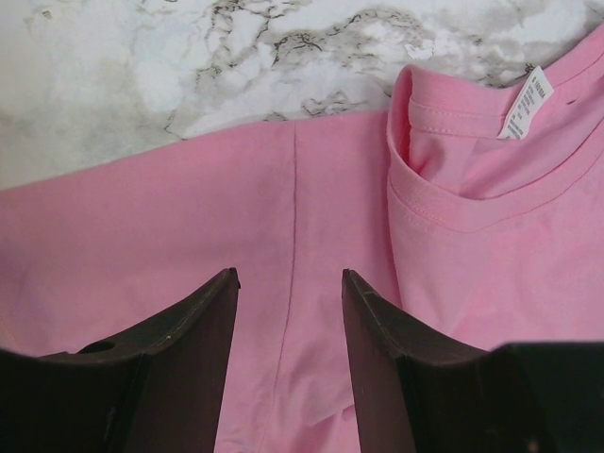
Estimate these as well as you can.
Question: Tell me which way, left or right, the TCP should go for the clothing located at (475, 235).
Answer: right

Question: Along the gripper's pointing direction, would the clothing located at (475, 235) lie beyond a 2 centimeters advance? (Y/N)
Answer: Y.

